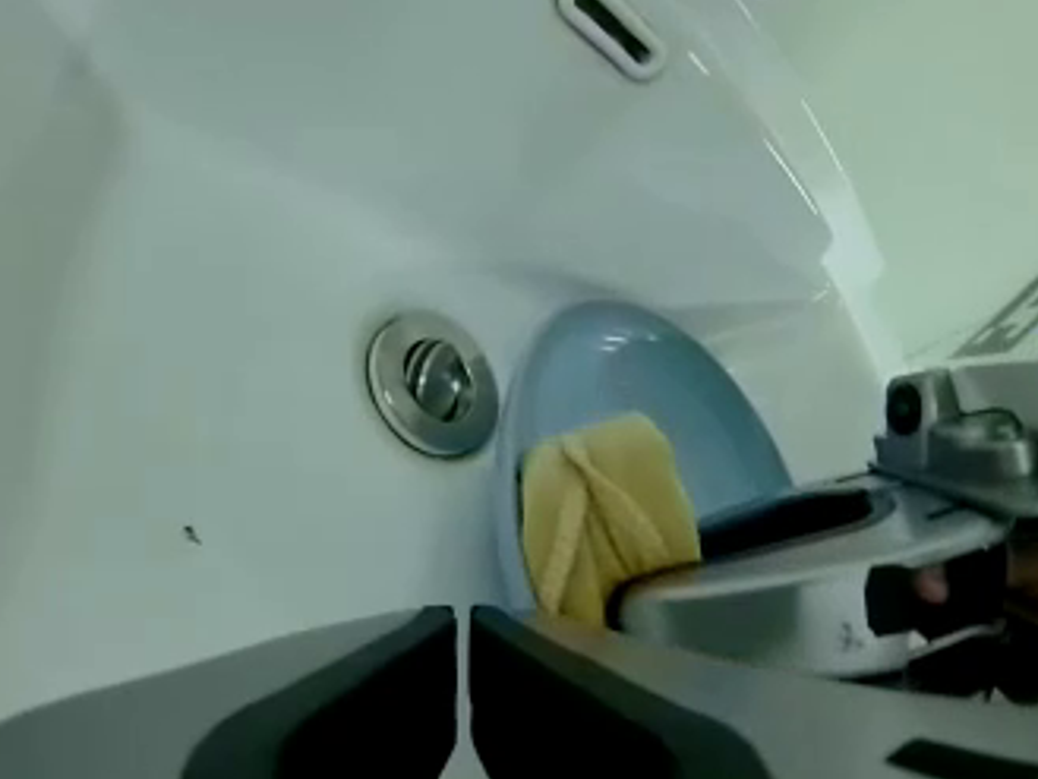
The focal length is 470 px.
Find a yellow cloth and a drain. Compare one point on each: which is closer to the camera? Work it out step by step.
Yellow cloth: pixel (607, 515), depth ≈ 13.1 cm
Drain: pixel (430, 380), depth ≈ 18.4 cm
Compare the depths: 13.1 < 18.4
Answer: yellow cloth
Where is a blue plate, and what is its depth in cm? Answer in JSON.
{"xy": [705, 417], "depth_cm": 24.7}
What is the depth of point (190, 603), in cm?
10.3
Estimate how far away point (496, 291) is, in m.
0.221
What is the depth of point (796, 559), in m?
0.099
